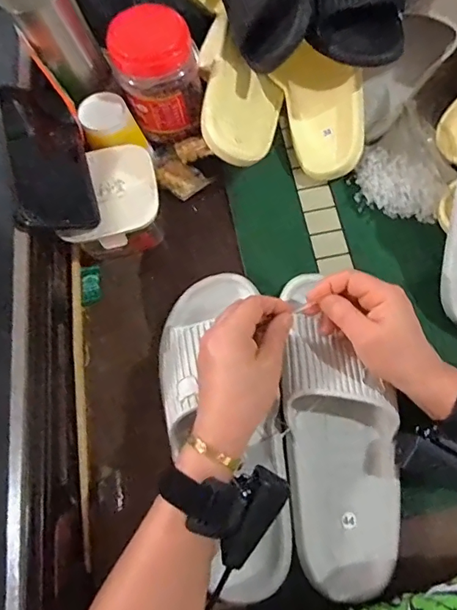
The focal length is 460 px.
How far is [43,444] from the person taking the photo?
40.7cm

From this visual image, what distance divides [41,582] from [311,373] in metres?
0.257

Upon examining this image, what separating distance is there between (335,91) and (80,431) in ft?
1.520

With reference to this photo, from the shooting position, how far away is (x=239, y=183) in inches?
21.29

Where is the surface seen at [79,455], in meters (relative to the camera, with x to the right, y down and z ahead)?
(-0.144, 0.143, 0.479)

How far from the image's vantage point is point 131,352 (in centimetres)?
49.9

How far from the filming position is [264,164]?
1.780 ft

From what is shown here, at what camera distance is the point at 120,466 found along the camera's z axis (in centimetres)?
47.6

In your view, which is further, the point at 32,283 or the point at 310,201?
the point at 310,201

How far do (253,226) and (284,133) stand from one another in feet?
0.442

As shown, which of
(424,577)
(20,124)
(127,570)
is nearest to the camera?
(127,570)

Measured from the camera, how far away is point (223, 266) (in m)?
0.523

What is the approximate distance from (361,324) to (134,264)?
0.274 metres

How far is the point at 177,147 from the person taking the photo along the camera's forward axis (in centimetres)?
54.8

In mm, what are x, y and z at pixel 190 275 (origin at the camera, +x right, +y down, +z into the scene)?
(-42, -36, 528)

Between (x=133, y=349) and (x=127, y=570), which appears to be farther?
(x=133, y=349)

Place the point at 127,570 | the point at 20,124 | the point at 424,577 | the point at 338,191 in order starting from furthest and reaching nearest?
1. the point at 338,191
2. the point at 20,124
3. the point at 424,577
4. the point at 127,570

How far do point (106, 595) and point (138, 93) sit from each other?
462 millimetres

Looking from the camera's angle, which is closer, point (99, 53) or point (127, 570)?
point (127, 570)

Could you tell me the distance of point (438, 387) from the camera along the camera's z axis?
1.221 ft

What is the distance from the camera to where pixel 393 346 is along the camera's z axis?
0.377 m

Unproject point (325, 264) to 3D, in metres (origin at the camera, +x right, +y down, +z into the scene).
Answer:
(0.110, -0.047, 0.506)

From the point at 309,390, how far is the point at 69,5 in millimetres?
448
